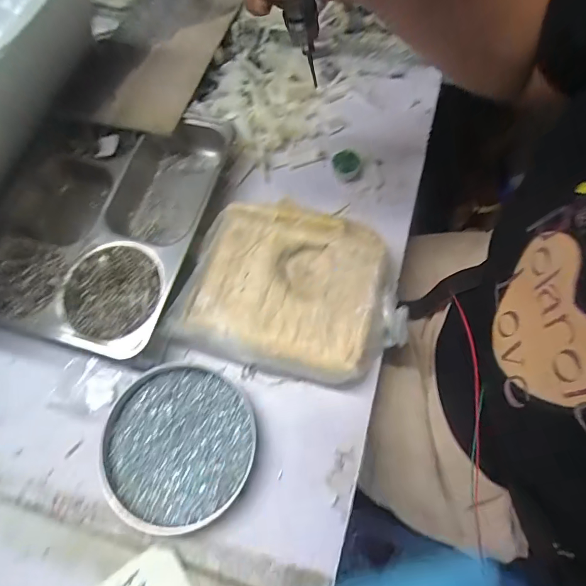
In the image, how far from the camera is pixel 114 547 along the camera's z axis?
339 millimetres

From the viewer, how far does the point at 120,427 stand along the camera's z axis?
366mm

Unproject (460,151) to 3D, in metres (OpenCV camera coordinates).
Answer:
(0.288, -0.243, 0.678)

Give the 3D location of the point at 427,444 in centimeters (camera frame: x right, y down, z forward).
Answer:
(13.6, 15.2, 39.7)

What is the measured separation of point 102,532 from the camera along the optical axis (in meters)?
0.345

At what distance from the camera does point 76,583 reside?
1.080 feet

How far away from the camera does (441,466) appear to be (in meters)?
0.397

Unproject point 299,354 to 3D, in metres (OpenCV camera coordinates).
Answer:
(0.006, 0.057, 0.366)

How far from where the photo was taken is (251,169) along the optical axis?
46.9 centimetres

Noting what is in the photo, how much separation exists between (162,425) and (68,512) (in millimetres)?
108

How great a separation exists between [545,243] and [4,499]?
0.484 metres

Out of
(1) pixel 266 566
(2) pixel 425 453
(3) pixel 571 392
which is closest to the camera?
(3) pixel 571 392

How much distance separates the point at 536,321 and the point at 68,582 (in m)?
0.415

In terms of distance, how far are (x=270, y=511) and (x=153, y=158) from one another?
422mm

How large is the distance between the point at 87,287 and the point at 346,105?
370mm

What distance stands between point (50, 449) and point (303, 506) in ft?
0.804

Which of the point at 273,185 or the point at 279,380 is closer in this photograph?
the point at 279,380

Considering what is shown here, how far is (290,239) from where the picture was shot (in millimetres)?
409

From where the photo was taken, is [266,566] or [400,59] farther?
[400,59]

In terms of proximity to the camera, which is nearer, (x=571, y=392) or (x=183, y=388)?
(x=571, y=392)

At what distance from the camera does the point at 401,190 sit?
447 millimetres

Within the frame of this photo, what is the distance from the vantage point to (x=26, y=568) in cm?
33.6

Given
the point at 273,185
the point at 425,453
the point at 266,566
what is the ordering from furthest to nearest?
the point at 273,185 > the point at 425,453 > the point at 266,566
